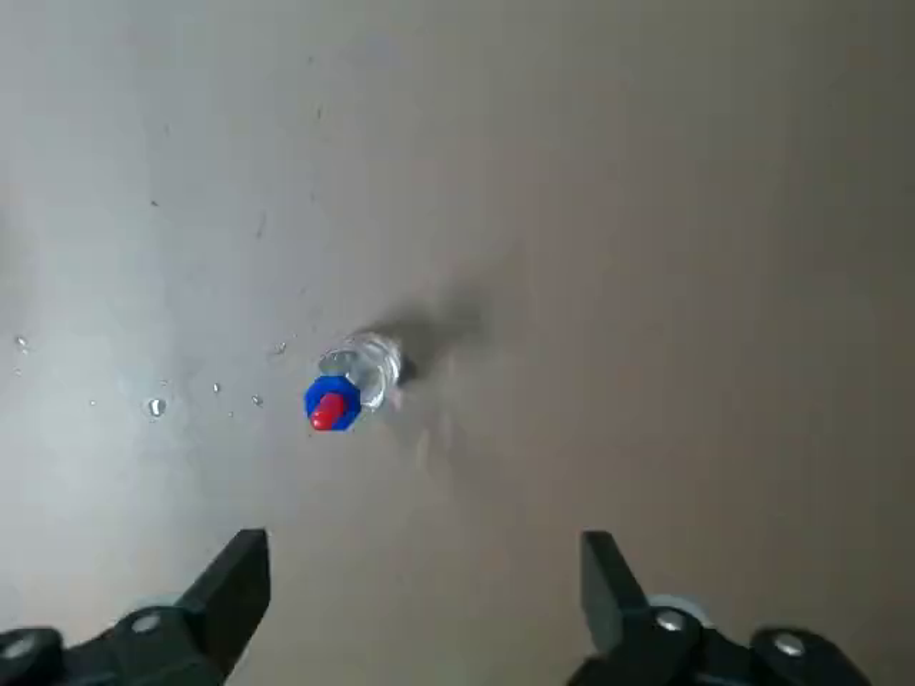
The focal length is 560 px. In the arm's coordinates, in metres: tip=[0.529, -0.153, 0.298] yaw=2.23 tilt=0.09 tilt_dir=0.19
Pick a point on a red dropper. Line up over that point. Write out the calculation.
Red dropper: pixel (332, 408)
Where the gripper would land: (464, 342)
Error right in the picture ≈ -0.077 m
Error up in the picture ≈ -0.018 m
Picture right, in the arm's axes = (cos(yaw), sin(yaw)) = (cos(2.23), sin(2.23)) = (-0.612, 0.790)
Picture up, in the arm's axes = (-sin(yaw), cos(yaw)) = (-0.790, -0.612)
Move = error right × picture right + error up × picture up = -0.077 × (-0.612, 0.790) + (-0.018) × (-0.790, -0.612) = (0.061, -0.050) m
New position = tip + move = (0.529, -0.153) + (0.061, -0.050) = (0.590, -0.203) m
Distance to move = √(0.061² + (-0.050)²) = 0.079 m
Lined up already (within 0.02 m)? 0.079 ≥ 0.02, so no
